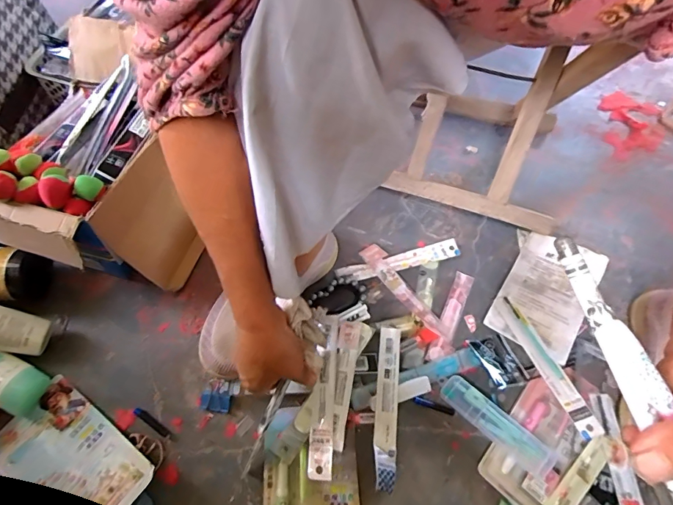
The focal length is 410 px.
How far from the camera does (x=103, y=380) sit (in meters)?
0.454

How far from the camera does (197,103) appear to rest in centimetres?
22.9

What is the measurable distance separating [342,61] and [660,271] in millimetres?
608

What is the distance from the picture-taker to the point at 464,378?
49.1cm

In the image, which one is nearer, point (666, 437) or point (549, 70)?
point (666, 437)

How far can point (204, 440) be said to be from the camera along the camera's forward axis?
1.422 feet

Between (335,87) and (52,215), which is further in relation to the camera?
(52,215)

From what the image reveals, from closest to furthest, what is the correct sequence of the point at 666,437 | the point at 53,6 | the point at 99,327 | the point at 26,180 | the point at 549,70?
the point at 666,437 < the point at 26,180 < the point at 99,327 < the point at 549,70 < the point at 53,6

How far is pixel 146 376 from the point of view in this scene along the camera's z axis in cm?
45.9

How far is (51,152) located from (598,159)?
2.629 feet

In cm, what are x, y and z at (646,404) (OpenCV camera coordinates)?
(13.0, 6.4, 18.2)

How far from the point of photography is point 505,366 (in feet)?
1.659

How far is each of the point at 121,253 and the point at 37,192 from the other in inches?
4.11

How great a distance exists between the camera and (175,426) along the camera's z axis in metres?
0.438

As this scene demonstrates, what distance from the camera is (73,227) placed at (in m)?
0.398

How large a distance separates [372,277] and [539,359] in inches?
8.61

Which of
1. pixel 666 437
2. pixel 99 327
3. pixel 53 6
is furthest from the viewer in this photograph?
pixel 53 6

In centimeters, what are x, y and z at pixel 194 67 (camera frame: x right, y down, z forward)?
(-7.4, -9.6, 20.6)

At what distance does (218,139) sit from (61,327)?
14.10 inches

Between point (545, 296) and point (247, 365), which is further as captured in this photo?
point (545, 296)

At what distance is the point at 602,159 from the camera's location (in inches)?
27.52

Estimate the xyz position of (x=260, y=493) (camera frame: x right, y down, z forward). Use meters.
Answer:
(-0.080, 0.250, 0.417)

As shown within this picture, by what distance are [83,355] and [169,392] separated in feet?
0.384
